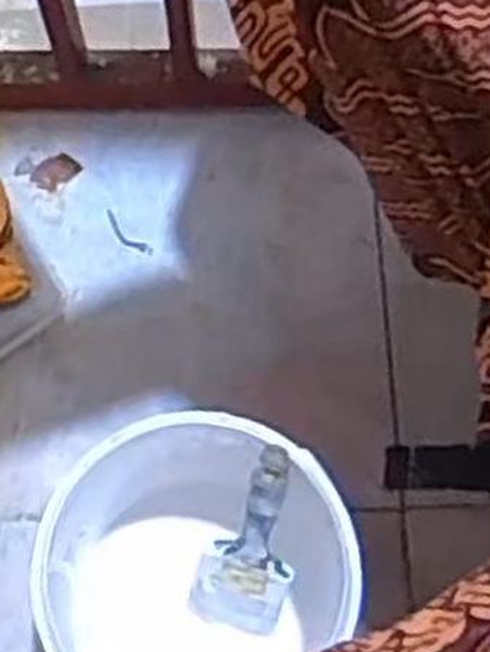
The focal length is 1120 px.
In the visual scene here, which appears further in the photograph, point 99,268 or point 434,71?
point 99,268

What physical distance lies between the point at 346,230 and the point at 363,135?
0.305 meters

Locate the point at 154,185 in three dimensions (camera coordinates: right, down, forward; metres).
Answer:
(-0.075, -0.117, 0.922)

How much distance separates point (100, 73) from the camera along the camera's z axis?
2.964ft

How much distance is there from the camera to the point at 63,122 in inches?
36.60

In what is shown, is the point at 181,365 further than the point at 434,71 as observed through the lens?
Yes

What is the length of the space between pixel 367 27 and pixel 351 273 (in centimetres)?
35.3

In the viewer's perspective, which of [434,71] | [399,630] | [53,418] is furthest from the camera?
[53,418]

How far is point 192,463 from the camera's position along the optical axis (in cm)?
81.8

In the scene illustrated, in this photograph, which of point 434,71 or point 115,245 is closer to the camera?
point 434,71

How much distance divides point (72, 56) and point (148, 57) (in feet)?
0.210

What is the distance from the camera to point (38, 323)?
0.866 meters

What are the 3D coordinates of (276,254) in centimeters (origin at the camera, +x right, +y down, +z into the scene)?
(2.5, -5.8, 89.8)

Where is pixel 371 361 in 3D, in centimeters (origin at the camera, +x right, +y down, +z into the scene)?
(9.8, 2.7, 87.8)

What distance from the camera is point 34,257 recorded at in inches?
34.67

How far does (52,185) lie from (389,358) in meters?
0.310

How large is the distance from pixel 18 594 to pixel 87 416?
0.141 meters

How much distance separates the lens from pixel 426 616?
49.0cm

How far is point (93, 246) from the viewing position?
2.949 feet

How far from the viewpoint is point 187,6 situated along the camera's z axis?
0.876m

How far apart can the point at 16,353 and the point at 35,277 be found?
62 millimetres

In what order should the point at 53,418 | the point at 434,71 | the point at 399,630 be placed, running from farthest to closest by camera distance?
1. the point at 53,418
2. the point at 434,71
3. the point at 399,630

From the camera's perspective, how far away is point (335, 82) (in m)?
0.583
